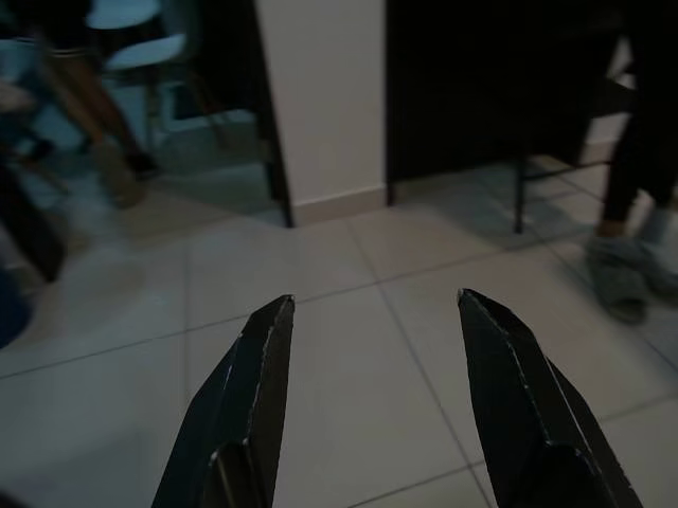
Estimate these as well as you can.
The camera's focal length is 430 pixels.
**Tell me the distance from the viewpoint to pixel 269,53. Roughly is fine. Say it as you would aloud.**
One hundred six centimetres.

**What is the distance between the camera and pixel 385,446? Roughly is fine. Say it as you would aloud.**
Eighty-seven centimetres.

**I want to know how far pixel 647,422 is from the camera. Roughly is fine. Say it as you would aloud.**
Eighty-five centimetres.

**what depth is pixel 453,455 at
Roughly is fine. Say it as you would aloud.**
Eighty-five centimetres.

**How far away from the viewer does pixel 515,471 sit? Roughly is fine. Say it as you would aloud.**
Seven centimetres.

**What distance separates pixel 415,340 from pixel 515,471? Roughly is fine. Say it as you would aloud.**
Ninety-eight centimetres.

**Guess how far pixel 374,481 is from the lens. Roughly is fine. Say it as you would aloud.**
Eighty-three centimetres.

